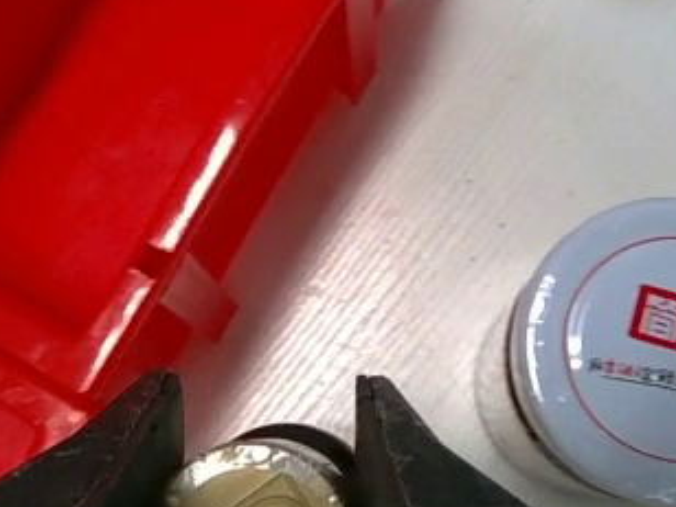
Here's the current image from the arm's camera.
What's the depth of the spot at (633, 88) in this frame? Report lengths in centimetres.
Approx. 28.2 centimetres
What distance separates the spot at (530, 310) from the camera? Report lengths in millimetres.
Approx. 176 millimetres
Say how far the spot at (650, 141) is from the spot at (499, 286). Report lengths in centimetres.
Approx. 6.7 centimetres
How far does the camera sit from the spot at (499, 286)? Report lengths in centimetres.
Approx. 27.0 centimetres
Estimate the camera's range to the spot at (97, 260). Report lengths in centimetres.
Approx. 27.9 centimetres
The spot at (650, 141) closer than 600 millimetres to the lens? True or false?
True
